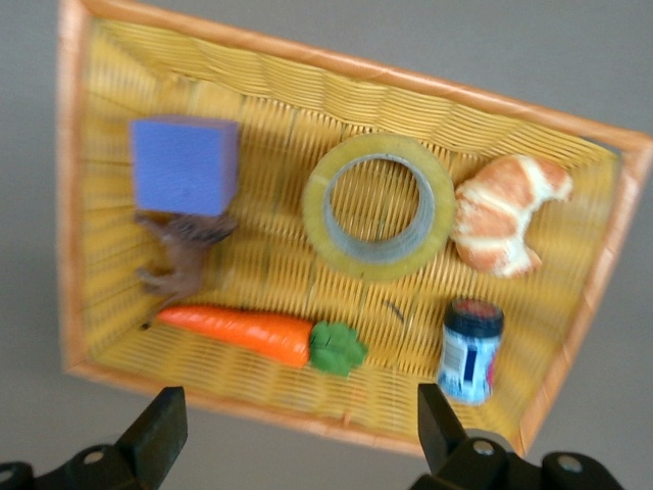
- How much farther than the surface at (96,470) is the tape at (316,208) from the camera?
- 0.190m
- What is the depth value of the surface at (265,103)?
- 0.311m
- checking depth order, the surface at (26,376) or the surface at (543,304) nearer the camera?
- the surface at (543,304)
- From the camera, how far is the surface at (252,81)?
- 0.283m
